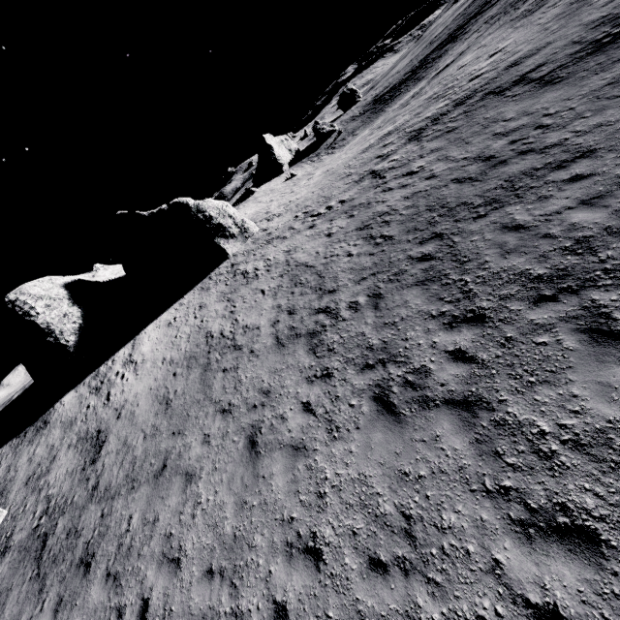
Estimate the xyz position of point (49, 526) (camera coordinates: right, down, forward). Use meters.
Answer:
(-10.00, 8.33, 11.92)

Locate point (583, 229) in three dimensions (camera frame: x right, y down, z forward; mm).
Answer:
(6028, -1782, 6828)

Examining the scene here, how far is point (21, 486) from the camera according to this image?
15.2 meters

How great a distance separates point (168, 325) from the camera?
68.6ft

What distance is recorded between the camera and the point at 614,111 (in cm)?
866

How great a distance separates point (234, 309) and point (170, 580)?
37.6ft

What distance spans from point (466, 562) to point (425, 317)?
5.06 metres

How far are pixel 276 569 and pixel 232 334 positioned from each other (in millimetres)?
10008

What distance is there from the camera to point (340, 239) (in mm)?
15078

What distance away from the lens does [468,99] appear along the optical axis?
56.6ft

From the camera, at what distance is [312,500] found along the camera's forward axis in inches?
255

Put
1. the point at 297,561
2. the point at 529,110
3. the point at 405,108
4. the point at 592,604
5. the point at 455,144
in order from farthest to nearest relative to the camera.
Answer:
1. the point at 405,108
2. the point at 455,144
3. the point at 529,110
4. the point at 297,561
5. the point at 592,604

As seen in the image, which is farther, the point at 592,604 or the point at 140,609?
the point at 140,609

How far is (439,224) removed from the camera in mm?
10586

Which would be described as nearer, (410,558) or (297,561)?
(410,558)

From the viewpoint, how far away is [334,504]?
6.12 meters

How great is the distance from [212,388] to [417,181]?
12.6 meters

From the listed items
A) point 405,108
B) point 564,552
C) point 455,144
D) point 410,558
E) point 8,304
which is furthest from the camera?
point 405,108

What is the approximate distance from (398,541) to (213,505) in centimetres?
520

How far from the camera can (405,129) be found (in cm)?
2186

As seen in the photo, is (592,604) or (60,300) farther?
(60,300)

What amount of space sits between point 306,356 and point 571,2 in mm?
23868

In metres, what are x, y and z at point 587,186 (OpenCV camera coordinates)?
(6.75, -3.01, 7.54)
